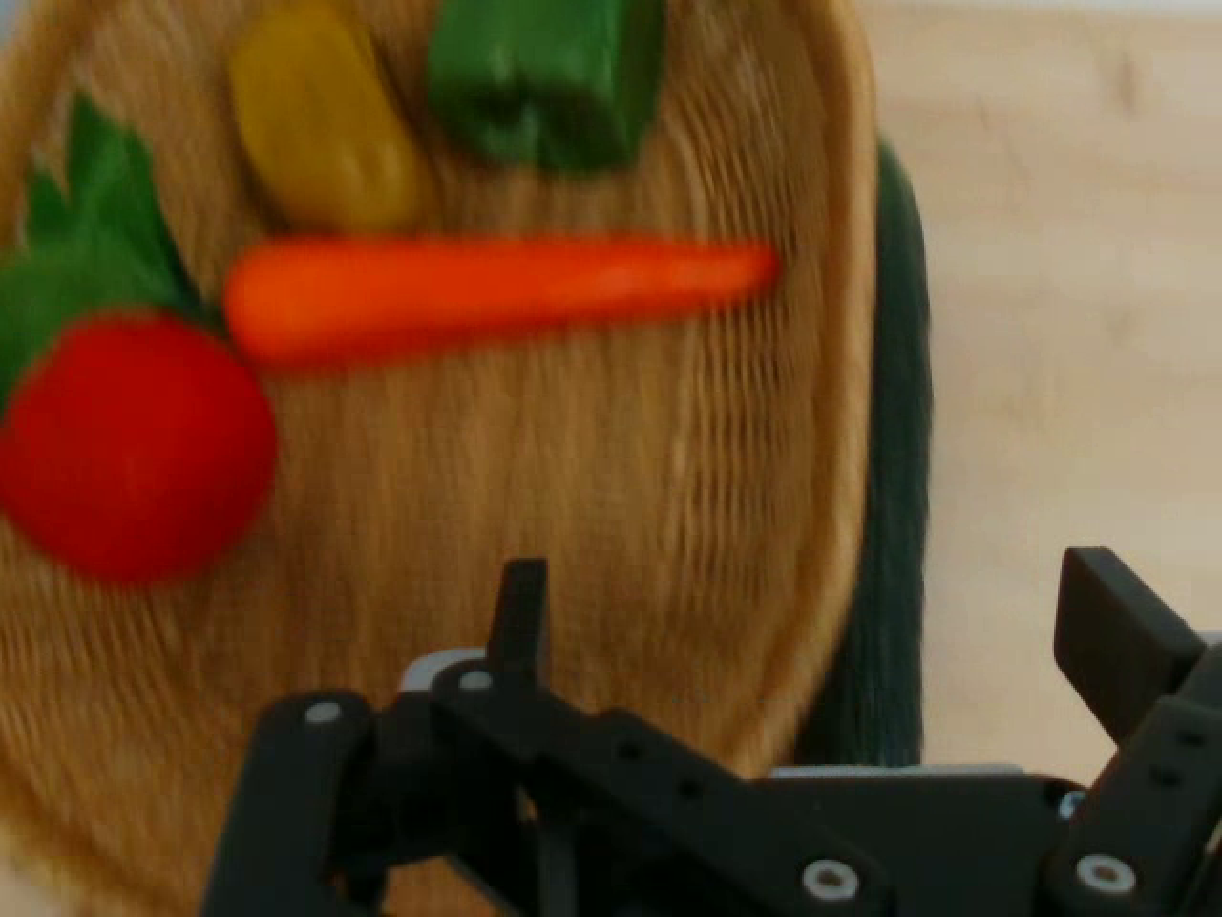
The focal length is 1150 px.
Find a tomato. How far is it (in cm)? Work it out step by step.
Pixel: (134, 449)
Edge pixels: (63, 564), (214, 337)
Size in pixels = sqrt((214 - 63)^2 + (564 - 337)^2) = 273 px
True size ≈ 8.1 cm
Depth = focal length * true size / size in pixels = 1150 * 8.1 / 273 = 34.1 cm
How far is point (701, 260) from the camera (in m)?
0.371
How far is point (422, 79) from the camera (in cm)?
39.3
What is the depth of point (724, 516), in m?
0.362
